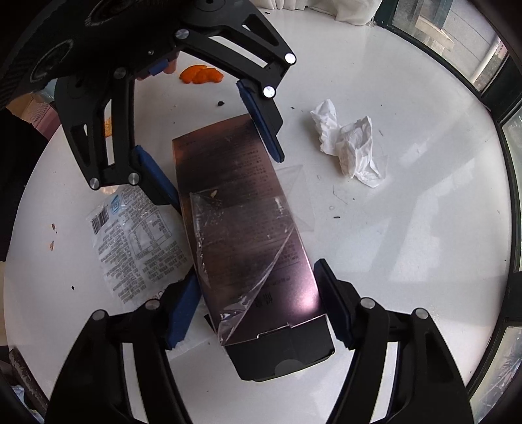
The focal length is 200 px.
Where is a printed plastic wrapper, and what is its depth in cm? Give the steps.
Position in the image: (241, 240)
Edges: (197, 266), (278, 258)
Size in pixels = sqrt((278 - 197)^2 + (266 - 258)^2) = 81 px
Actual size: about 4.1 cm
Distance = focal length * actual size / size in pixels = 200 * 4.1 / 81 = 10.1 cm
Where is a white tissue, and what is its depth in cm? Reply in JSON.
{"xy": [350, 142], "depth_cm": 11.7}
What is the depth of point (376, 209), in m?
0.137
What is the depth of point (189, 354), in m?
0.115
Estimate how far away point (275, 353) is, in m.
0.085
